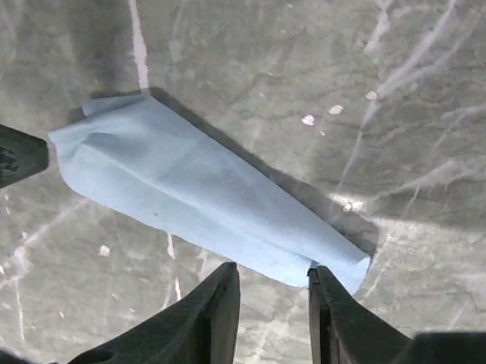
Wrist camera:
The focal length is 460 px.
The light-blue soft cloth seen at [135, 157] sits 18 centimetres from the camera.
